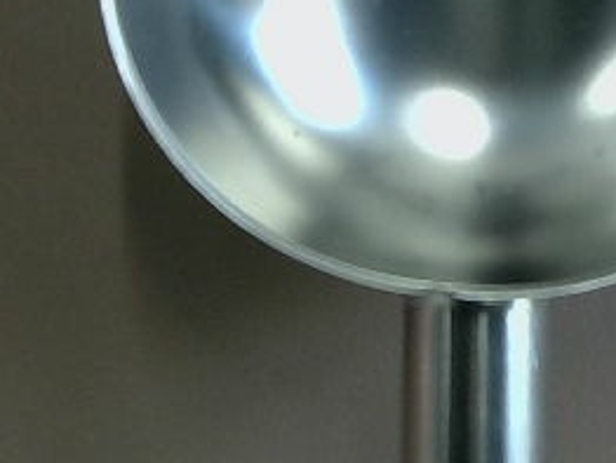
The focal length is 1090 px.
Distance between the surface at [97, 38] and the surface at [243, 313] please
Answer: 5 cm
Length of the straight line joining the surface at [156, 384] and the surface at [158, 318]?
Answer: 1 cm
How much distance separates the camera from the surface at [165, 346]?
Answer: 19 cm
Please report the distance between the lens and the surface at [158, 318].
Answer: 19 cm
